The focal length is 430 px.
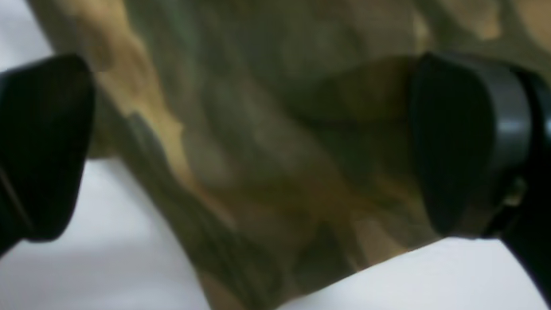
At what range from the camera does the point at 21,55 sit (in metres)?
0.138

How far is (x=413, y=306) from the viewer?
141mm

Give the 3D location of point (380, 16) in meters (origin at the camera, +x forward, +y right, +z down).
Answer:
(0.102, 0.025, -0.033)

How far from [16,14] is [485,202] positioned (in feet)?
0.471

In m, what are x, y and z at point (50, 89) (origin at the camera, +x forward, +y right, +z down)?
(0.082, -0.044, -0.013)

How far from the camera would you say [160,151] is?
113mm

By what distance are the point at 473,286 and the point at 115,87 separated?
11.8cm

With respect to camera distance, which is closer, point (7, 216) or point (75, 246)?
point (7, 216)

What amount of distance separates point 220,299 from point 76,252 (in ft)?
0.224

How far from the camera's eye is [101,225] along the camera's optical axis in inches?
6.09

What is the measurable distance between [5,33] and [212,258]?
0.101 meters

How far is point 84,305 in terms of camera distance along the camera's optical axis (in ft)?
0.559

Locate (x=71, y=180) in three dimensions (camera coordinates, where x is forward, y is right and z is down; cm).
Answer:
(9.0, -4.3, 0.5)

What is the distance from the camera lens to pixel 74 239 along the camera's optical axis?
16.0 cm

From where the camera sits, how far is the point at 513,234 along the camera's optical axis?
76 millimetres

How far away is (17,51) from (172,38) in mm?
66

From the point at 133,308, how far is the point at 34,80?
113 mm

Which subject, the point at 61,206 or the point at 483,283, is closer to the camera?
the point at 61,206

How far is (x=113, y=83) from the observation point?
109 millimetres

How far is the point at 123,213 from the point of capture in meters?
0.150
